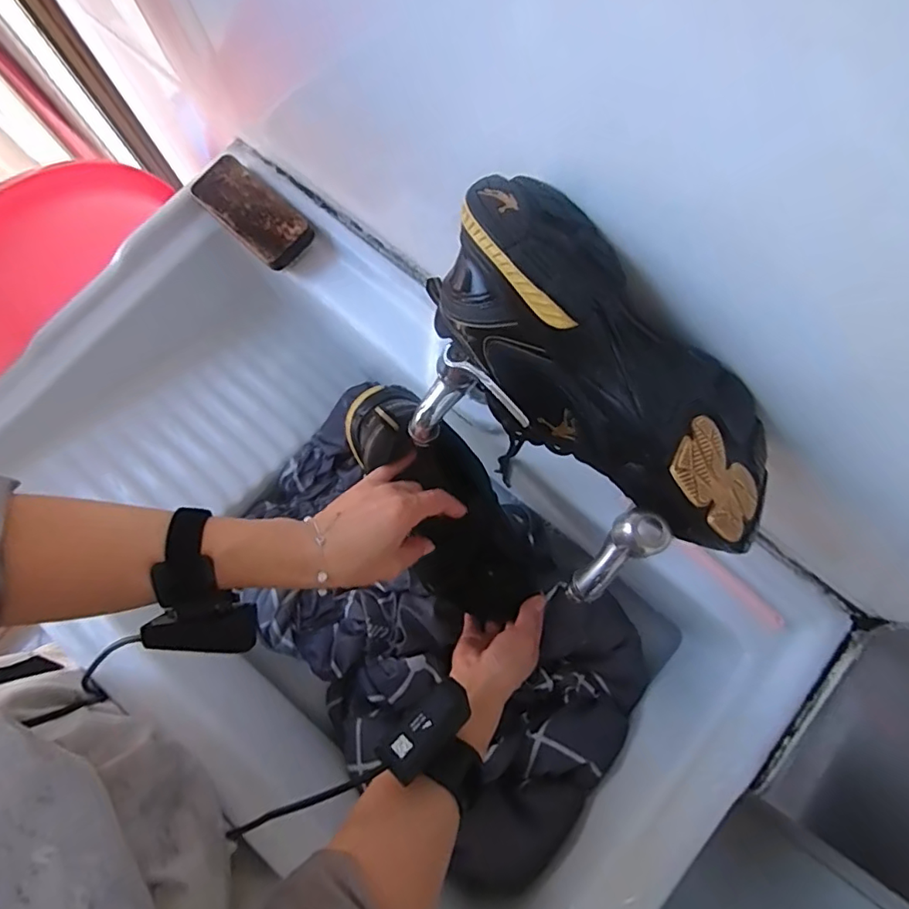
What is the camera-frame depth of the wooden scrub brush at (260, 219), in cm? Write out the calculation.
Edge pixels: (208, 168), (301, 254)
Physical size parallel to the image plane: about 13.7 cm
Size in the image = sqrt((301 - 208)^2 + (254 - 168)^2) = 127 px
Focal length: about 540 px
Depth = focal length * physical size / size in the image = 540 * 13.7 / 127 = 58.3 cm
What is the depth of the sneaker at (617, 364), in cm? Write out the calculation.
Edge pixels: (459, 230), (750, 545)
Physical size parallel to the image plane: about 26.4 cm
Size in the image = sqrt((750 - 459)^2 + (545 - 230)^2) = 429 px
Depth = focal length * physical size / size in the image = 540 * 26.4 / 429 = 33.2 cm
